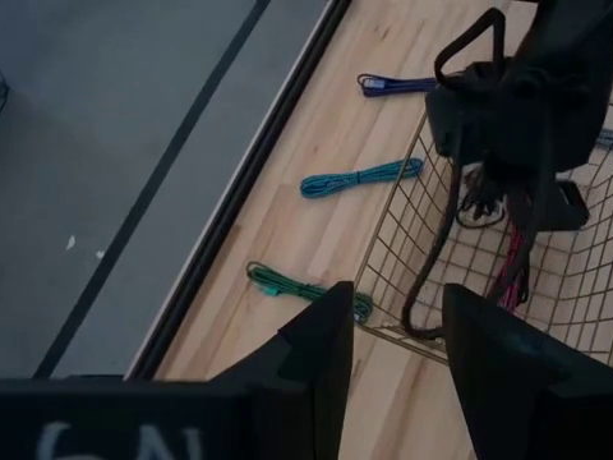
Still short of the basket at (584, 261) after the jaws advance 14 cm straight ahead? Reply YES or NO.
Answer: YES
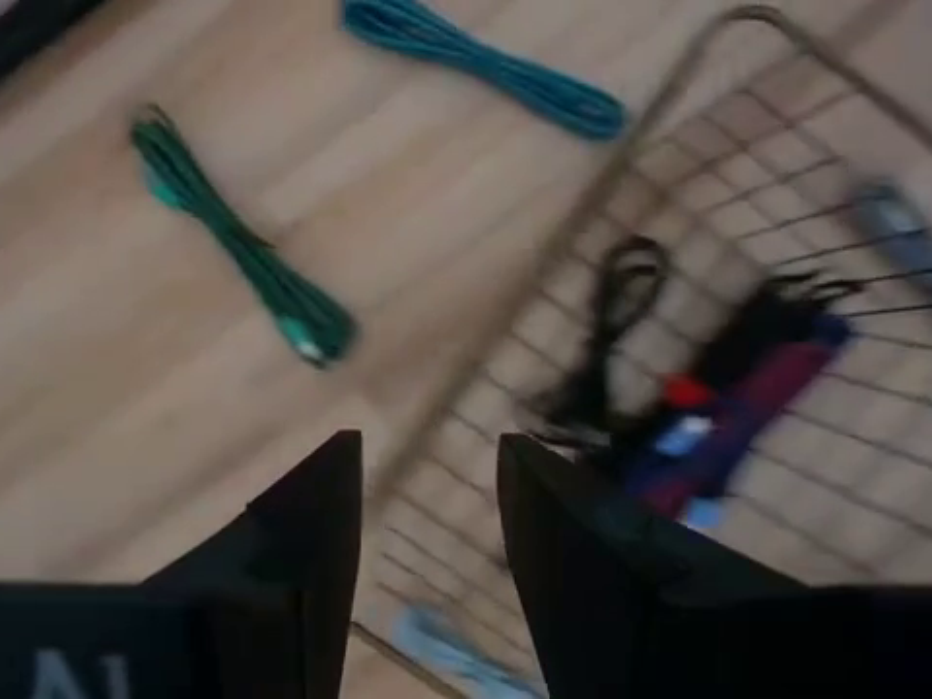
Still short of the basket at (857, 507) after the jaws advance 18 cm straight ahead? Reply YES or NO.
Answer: YES
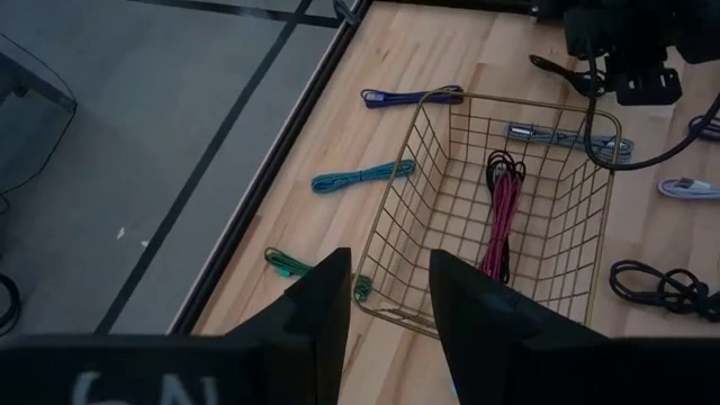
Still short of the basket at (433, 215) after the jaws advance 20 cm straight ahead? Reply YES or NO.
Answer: YES
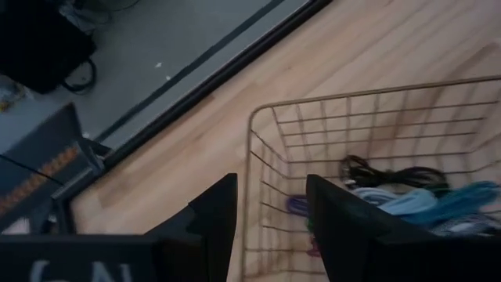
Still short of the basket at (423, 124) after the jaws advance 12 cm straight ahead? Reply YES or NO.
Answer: YES
